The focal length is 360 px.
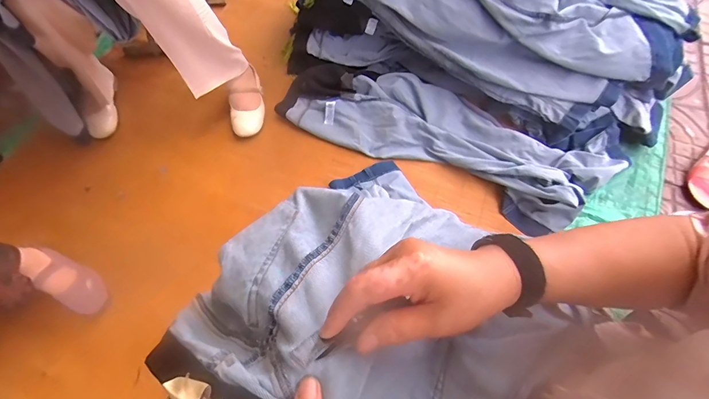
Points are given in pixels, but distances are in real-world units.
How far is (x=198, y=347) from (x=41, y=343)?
75.5 cm

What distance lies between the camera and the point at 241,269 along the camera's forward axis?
35.3 cm

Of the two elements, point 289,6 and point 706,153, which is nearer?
point 706,153

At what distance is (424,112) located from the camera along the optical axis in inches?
40.30

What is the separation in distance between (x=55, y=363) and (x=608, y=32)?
146.9 cm

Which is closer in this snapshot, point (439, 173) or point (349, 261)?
point (349, 261)

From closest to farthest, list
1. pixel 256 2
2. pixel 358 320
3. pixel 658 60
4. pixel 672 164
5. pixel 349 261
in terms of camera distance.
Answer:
pixel 358 320 < pixel 349 261 < pixel 658 60 < pixel 672 164 < pixel 256 2

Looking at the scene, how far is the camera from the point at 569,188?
32.63 inches

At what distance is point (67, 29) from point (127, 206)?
0.419 m

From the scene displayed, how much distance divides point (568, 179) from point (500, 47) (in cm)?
36.7

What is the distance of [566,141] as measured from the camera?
37.41 inches

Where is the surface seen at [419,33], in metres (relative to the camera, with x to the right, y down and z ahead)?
(0.165, -0.421, 0.907)

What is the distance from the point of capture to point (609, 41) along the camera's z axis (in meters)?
0.858

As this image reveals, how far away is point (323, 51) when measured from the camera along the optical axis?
1030mm

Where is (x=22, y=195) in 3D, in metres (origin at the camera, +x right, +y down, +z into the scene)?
(-0.869, -0.011, 0.937)

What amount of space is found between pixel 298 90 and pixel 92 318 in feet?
2.500

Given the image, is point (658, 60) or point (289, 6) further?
point (289, 6)

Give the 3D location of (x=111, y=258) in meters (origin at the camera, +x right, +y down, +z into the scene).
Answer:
(-0.589, 0.142, 0.866)

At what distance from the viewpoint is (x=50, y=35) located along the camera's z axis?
73.3 cm

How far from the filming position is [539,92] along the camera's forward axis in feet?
3.027

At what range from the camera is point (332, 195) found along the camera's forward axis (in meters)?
0.385

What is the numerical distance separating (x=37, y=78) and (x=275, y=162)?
55.7cm

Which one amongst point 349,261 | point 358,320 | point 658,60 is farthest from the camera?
point 658,60
